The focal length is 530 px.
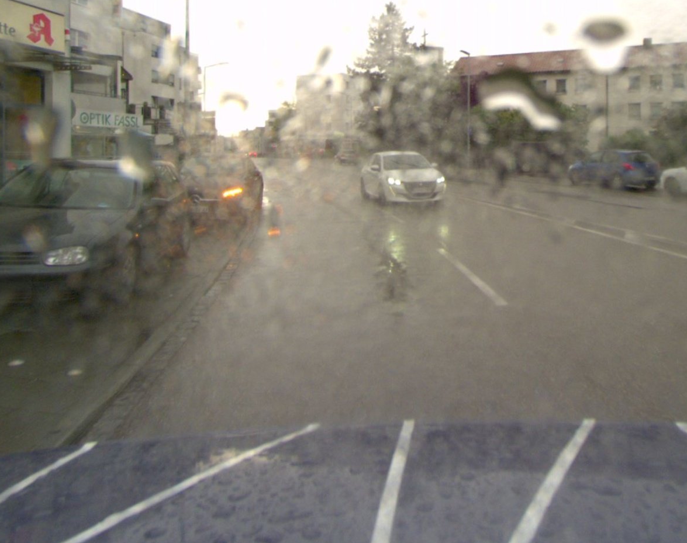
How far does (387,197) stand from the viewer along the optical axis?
1346cm

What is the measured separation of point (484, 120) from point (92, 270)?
116 feet

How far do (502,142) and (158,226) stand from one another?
3227 centimetres

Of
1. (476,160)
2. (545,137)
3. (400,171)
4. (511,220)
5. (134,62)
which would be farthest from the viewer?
(134,62)

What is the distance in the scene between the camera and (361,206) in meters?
14.9

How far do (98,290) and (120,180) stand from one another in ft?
5.79

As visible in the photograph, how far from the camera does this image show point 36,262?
16.3 feet

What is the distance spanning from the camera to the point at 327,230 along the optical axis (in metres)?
11.2

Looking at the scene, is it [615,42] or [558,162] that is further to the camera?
[615,42]

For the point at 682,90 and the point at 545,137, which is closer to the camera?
the point at 545,137

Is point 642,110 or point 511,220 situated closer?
point 511,220

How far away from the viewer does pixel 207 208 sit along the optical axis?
424 inches

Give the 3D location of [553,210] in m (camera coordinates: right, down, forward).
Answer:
(5.00, -1.40, 12.04)

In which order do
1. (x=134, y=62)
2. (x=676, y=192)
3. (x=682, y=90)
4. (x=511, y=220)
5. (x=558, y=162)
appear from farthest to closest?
(x=134, y=62) → (x=682, y=90) → (x=558, y=162) → (x=676, y=192) → (x=511, y=220)

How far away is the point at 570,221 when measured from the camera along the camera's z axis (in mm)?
10023

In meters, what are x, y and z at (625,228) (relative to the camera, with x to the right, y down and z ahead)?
(5.13, -0.72, 9.12)

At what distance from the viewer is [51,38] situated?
11.7 metres

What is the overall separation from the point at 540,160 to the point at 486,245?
83.5ft

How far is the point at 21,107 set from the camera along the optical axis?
40.4 feet

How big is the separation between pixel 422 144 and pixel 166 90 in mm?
32757

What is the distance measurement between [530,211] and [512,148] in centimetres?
2506

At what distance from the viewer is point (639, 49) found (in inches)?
1804

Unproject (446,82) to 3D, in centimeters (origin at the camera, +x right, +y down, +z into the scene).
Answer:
(824, -1479, 3942)
